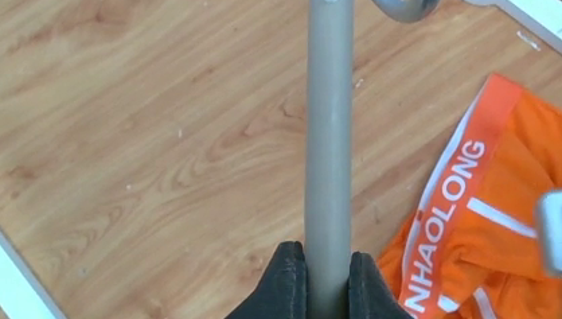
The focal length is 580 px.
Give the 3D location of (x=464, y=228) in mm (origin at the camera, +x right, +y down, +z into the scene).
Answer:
(145, 54, 443)

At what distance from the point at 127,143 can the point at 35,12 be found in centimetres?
16.1

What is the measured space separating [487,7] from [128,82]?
33.4 centimetres

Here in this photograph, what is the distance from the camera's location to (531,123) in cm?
46.7

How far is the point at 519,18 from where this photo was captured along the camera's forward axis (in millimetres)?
505

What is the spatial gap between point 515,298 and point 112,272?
0.334 meters

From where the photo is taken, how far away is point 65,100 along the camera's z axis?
0.551 metres

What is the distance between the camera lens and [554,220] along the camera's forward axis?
27.1 cm

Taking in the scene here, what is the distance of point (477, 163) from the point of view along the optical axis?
46.0cm

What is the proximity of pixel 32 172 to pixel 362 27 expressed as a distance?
32.2cm

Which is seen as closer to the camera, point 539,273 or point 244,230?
point 539,273

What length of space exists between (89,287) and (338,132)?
0.436 metres

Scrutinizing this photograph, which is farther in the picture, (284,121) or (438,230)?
(284,121)

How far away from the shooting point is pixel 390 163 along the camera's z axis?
19.54 inches

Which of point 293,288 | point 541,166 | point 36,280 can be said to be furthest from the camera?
point 36,280

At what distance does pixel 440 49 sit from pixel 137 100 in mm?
276

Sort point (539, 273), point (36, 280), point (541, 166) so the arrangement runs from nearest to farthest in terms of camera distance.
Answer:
point (539, 273) < point (541, 166) < point (36, 280)

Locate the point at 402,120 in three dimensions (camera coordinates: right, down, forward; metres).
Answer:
(0.108, -0.034, 0.504)

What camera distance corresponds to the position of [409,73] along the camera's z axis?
51.3cm

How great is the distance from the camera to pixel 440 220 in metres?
0.447

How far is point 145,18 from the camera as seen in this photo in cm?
56.0

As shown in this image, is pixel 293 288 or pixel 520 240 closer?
pixel 293 288

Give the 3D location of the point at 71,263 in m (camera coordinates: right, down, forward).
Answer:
(-0.178, 0.090, 0.514)
